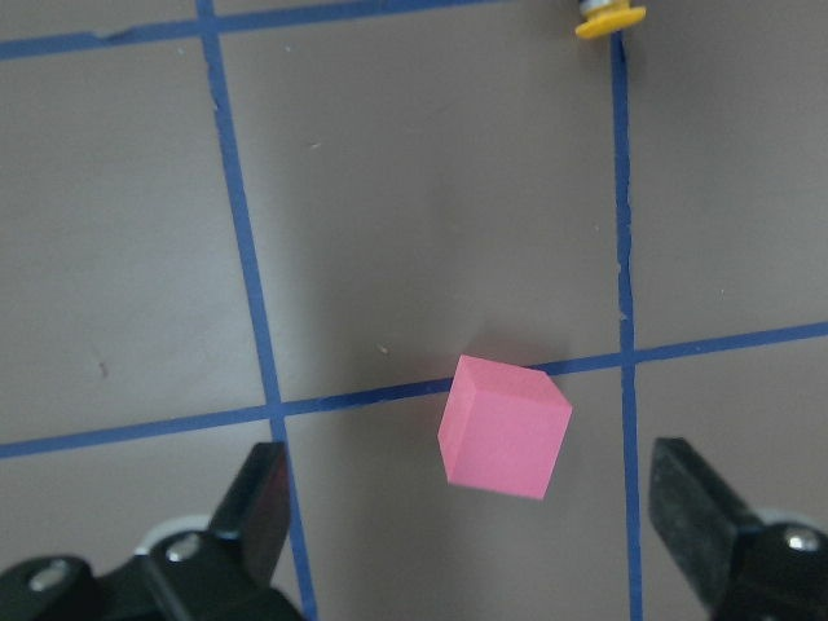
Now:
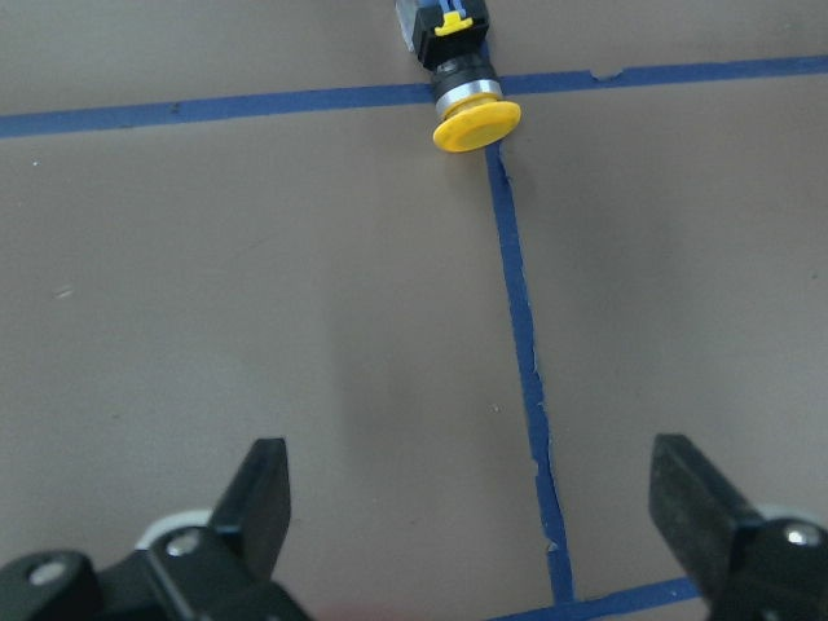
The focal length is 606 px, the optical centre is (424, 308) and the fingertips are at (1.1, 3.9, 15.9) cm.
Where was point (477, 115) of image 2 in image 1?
[612, 20]
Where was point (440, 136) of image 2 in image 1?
[581, 31]
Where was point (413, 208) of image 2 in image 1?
[552, 83]
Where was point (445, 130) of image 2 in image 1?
[586, 28]
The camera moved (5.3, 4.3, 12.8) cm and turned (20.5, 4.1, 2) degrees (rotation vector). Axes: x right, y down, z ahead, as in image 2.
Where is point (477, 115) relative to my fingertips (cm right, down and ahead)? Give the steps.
Match in image 1: (612, 20)
Lens distortion: small
Corrected for the turn = (612, 20) rotated by (-20.5, -4.1, -2) degrees = (544, 254)
Parallax in y = 254 - 115 = 139 px
Pixels from centre = 254 - 308 = -54 px
Depth = (focal length × move down - pixels from centre × move ahead) / parallax = (606 × 4.3 - (-54) × 12.8) / 139 = (2605.8 - (-691.2)) / 139 = 3297 / 139 = 23.7 cm
Right of the camera = (x - centre x) × depth / focal length = (477 - 424) × 23.7 / 606 = 2.1 cm
Down from the camera = (y - centre y) × depth / focal length = (115 - 308) × 23.7 / 606 = -7.5 cm
From the fingertips = (right, down, depth) - fingertips = (2.1, -7.5, 23.7) - (1.1, 3.9, 15.9) = (1.0, -11.4, 7.8) cm
If I closed now, would that point be between the fingertips? no
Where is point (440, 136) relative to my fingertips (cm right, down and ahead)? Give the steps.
Match in image 1: (581, 31)
Lens distortion: small
Corrected for the turn = (581, 31) rotated by (-20.5, -4.1, -2) degrees = (518, 263)
Parallax in y = 263 - 136 = 127 px
Pixels from centre = 263 - 308 = -45 px
Depth = (focal length × move down - pixels from centre × move ahead) / parallax = (606 × 4.3 - (-45) × 12.8) / 127 = (2605.8 - (-576)) / 127 = 3181.8 / 127 = 25.1 cm
Right of the camera = (x - centre x) × depth / focal length = (440 - 424) × 25.1 / 606 = 0.7 cm
Down from the camera = (y - centre y) × depth / focal length = (136 - 308) × 25.1 / 606 = -7.1 cm
From the fingertips = (right, down, depth) - fingertips = (0.7, -7.1, 25.1) - (1.1, 3.9, 15.9) = (-0.4, -11.0, 9.2) cm
If I closed now, would that point be between the fingertips? no
